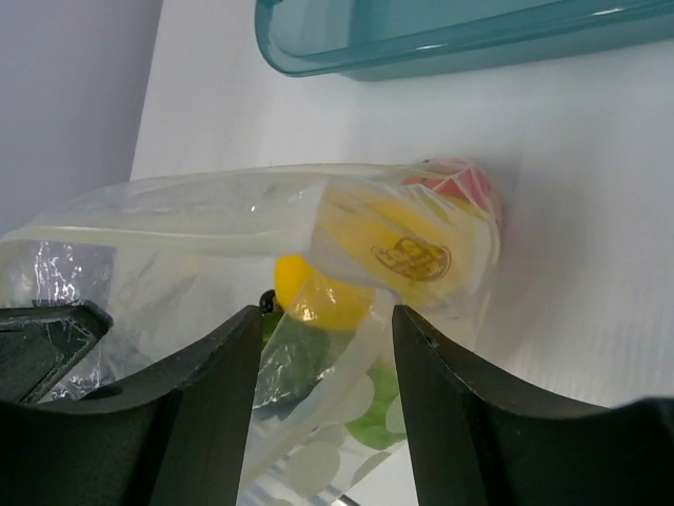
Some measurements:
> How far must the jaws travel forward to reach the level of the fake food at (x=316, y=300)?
around 25 mm
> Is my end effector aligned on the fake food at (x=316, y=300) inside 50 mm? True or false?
true
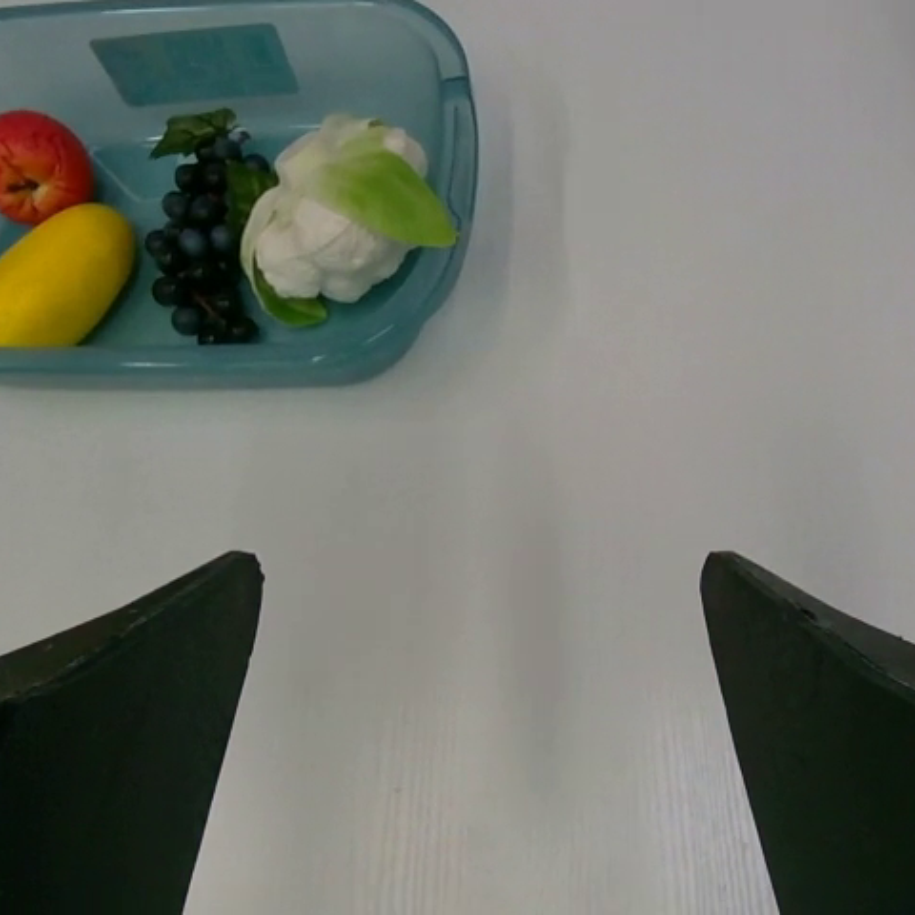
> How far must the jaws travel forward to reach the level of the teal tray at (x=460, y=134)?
around 310 mm
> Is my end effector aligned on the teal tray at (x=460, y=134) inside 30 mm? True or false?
false
